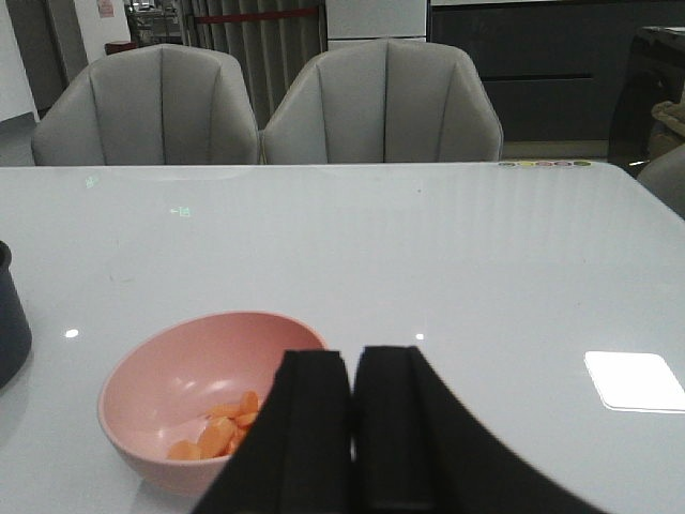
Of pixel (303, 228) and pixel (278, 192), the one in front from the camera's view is pixel (303, 228).
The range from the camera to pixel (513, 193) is 715 mm.
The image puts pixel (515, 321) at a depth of 453 mm.
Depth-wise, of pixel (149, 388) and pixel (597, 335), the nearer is pixel (149, 388).
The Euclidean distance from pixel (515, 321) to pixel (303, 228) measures 289 mm.
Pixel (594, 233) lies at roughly 597 mm from the camera.
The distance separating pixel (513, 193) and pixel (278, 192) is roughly 330 mm.
